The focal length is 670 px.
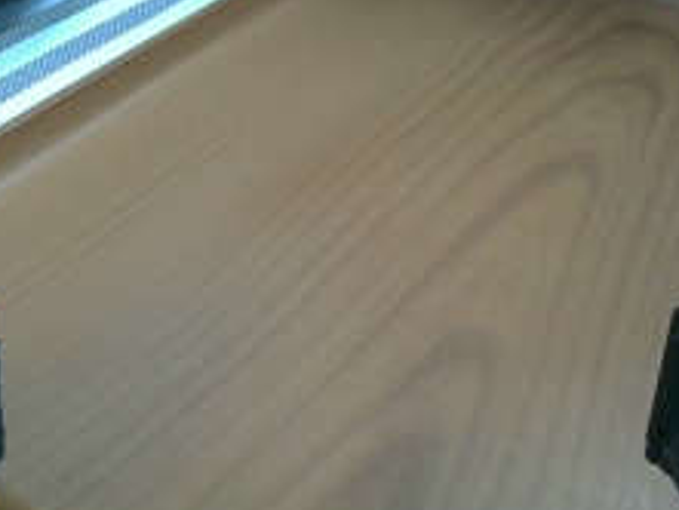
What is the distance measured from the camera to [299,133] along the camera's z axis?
22.7 centimetres

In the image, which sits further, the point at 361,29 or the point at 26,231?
the point at 361,29

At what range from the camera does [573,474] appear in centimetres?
16.3

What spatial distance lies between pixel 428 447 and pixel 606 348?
0.212ft

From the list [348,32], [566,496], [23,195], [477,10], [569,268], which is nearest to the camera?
[566,496]

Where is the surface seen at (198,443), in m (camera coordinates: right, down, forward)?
(-0.032, 0.043, 0.147)

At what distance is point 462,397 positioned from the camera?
0.560ft

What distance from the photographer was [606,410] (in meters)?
0.18

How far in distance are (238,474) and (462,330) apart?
74 millimetres

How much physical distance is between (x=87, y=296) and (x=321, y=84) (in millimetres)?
124

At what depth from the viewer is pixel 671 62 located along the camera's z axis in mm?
309

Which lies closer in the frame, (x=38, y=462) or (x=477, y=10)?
(x=38, y=462)

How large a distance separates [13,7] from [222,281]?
157mm

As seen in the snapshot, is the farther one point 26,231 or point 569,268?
point 569,268

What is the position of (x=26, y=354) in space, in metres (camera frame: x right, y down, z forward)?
(-0.075, 0.024, 0.151)

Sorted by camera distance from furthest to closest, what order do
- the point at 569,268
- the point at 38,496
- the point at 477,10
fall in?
the point at 477,10 > the point at 569,268 > the point at 38,496

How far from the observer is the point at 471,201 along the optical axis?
0.727ft

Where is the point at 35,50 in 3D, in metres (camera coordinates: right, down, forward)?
(-0.111, -0.075, 0.235)

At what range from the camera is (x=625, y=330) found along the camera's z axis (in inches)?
7.80

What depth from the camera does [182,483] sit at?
0.459 feet

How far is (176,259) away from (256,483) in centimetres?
6.7

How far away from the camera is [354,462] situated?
0.15 metres

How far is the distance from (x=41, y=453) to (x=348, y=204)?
0.376 feet
